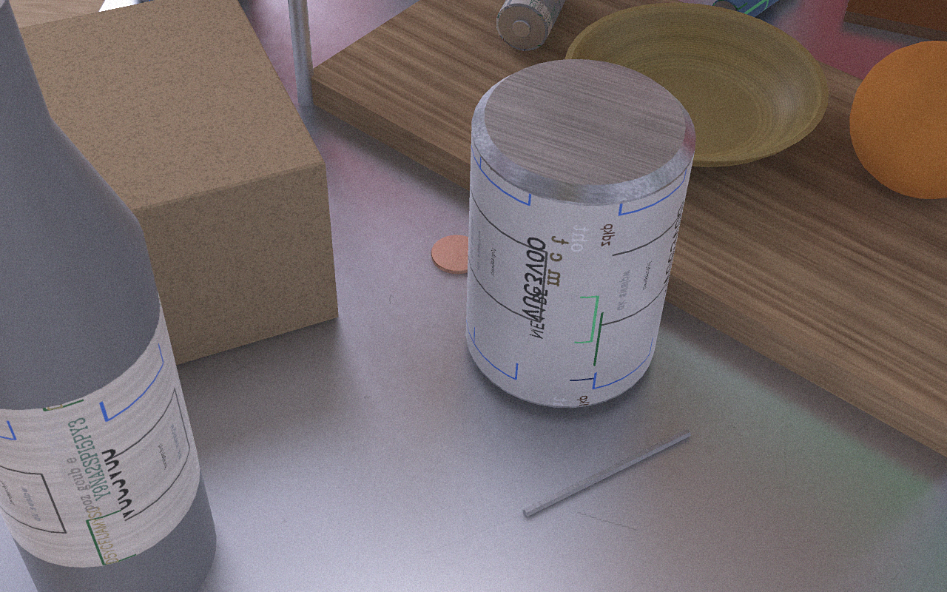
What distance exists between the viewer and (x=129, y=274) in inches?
11.71

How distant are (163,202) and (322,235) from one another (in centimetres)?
6.4

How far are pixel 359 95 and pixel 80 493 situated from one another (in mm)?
275

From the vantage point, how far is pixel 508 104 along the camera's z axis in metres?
0.397

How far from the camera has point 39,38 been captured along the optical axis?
0.466 metres

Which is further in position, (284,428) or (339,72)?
(339,72)

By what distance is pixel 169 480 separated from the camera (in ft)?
1.146

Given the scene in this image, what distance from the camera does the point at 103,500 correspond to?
33.3cm

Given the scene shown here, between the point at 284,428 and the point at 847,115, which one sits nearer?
the point at 284,428

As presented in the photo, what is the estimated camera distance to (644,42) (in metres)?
0.568

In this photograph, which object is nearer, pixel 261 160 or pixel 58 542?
pixel 58 542

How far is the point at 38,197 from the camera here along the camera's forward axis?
272 mm

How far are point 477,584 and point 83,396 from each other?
155 mm

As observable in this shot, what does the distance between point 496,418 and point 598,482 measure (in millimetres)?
46

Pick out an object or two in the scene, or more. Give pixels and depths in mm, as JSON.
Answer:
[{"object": "can", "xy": [573, 228], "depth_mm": 378}]

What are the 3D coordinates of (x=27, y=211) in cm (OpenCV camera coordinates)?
(-10.1, -1.9, 27.1)

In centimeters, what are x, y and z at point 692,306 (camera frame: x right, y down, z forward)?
(8.8, 0.4, 48.0)

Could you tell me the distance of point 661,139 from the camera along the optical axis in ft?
1.267
